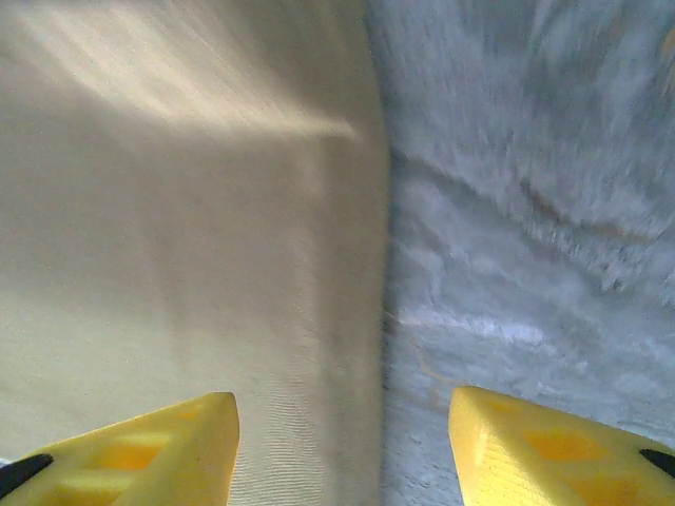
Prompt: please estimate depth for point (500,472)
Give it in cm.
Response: Looks like 6.6 cm.

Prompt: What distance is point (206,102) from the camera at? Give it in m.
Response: The camera is 0.149 m from point (206,102).

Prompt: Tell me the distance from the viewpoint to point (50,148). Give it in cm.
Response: 18.5 cm, roughly.

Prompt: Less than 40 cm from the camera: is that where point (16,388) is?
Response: yes

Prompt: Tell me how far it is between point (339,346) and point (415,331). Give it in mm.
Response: Estimated: 33 mm.

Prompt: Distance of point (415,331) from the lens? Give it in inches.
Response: Approximately 6.0 in.

